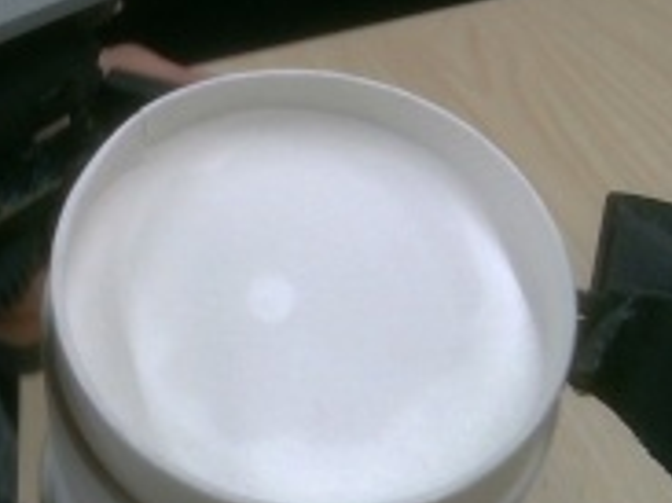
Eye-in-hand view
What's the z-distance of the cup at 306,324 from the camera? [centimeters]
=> 10.3 centimeters
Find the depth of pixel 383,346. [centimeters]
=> 10.4 centimeters
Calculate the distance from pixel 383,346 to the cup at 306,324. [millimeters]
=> 10 millimeters
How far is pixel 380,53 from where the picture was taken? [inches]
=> 16.9 inches
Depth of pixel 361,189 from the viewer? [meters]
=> 0.114 meters
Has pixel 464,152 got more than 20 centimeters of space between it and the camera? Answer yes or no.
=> no
